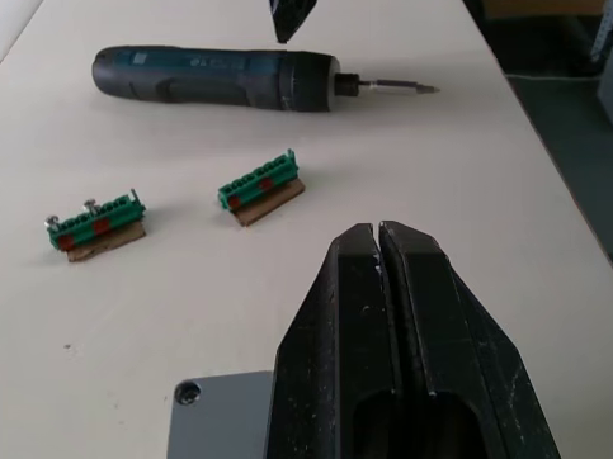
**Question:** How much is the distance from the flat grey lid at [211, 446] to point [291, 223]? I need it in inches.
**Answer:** Approximately 5.8 inches.

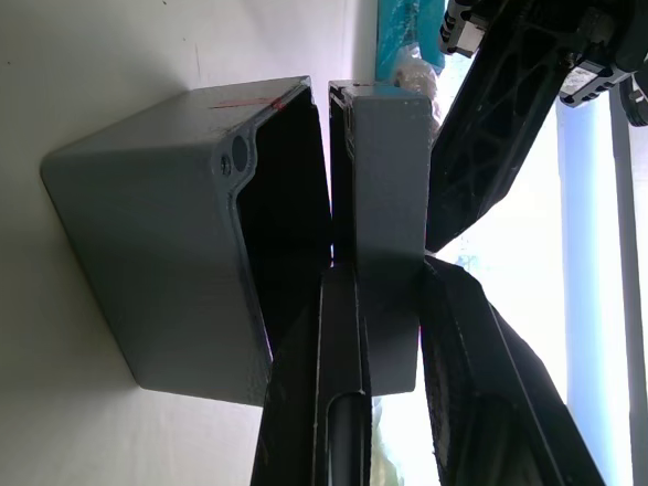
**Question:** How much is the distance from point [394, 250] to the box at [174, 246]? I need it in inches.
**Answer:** Approximately 1.8 inches.

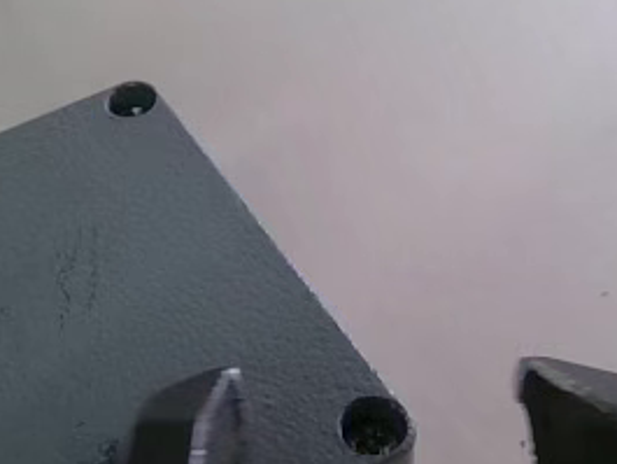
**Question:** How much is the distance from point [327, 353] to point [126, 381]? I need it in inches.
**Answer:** Approximately 1.0 inches.

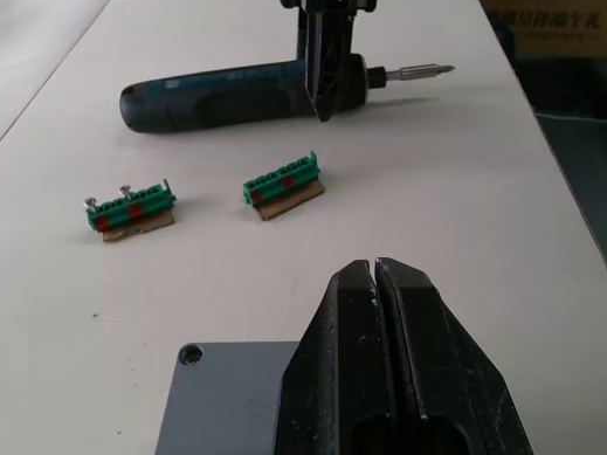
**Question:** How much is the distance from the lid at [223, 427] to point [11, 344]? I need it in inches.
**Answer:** Approximately 6.3 inches.

